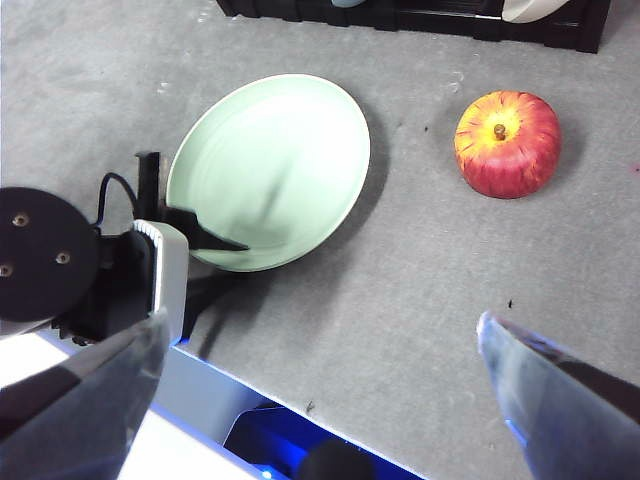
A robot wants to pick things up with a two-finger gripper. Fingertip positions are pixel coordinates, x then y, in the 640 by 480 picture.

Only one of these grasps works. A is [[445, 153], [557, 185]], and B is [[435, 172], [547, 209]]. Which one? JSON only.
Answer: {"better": "A", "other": "slips"}

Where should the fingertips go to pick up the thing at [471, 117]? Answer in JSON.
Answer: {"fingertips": [[441, 155], [576, 149]]}

